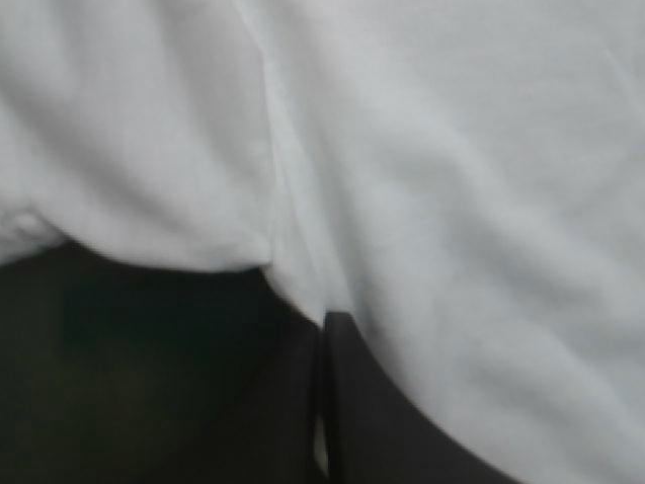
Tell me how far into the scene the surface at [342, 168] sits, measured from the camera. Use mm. The surface at [342, 168] sits about 120 mm away.
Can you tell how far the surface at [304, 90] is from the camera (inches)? 4.7 in or so.
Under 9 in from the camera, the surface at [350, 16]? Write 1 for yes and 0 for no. 1
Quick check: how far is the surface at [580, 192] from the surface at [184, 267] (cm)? About 10.2 cm.
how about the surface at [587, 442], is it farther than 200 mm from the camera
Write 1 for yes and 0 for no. 0
